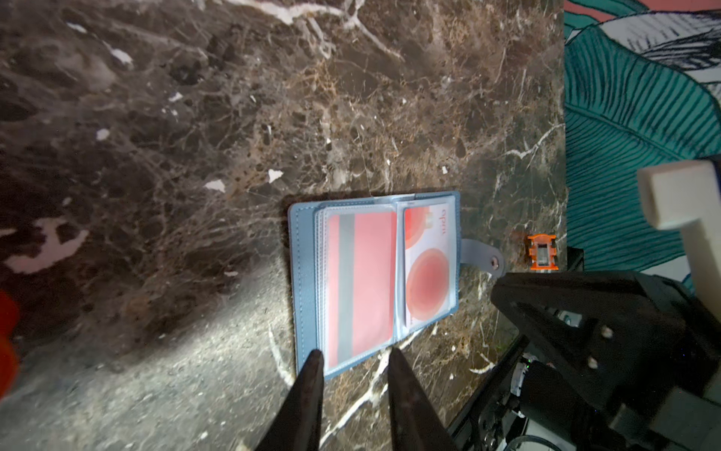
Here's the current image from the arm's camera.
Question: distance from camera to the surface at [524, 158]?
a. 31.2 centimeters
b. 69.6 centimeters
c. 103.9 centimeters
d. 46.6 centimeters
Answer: a. 31.2 centimeters

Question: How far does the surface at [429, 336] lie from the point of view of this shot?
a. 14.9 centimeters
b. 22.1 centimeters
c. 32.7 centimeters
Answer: b. 22.1 centimeters

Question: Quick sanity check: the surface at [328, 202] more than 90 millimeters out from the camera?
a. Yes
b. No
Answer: a. Yes

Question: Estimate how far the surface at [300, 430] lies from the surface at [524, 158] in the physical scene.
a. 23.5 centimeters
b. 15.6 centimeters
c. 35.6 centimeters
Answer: c. 35.6 centimeters

